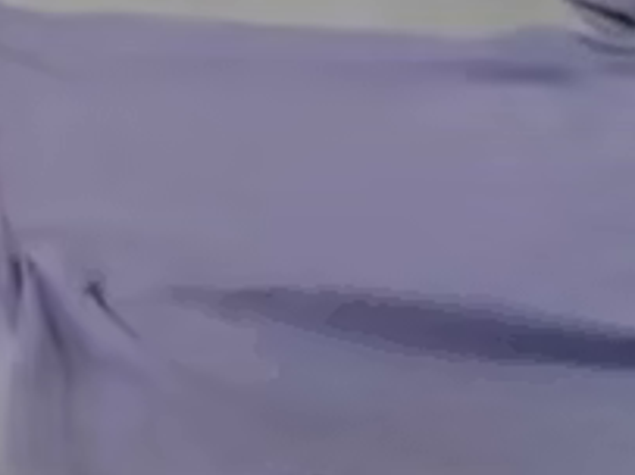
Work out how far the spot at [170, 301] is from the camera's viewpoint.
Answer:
around 299 millimetres
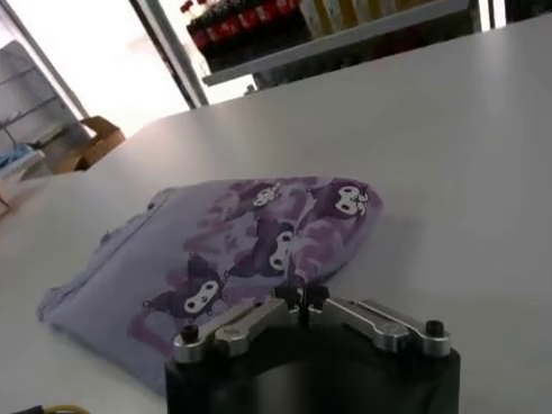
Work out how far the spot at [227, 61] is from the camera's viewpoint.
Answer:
around 1308 millimetres
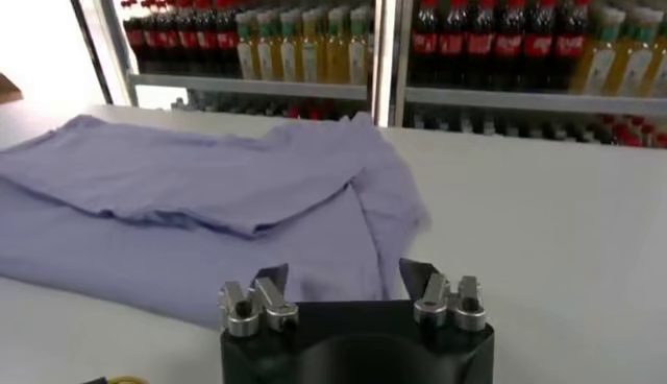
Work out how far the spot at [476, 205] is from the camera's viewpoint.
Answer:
around 347 millimetres
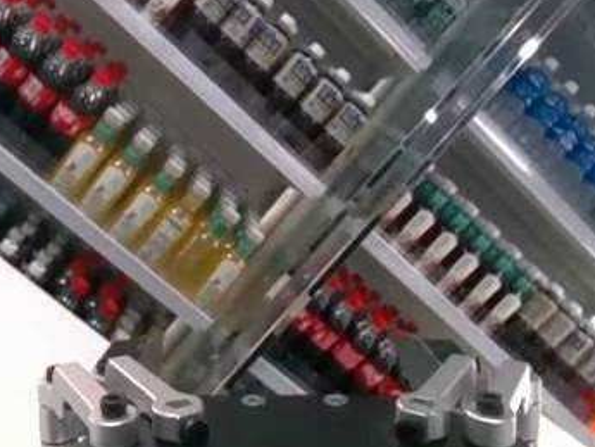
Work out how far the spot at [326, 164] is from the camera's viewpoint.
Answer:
around 1211 millimetres
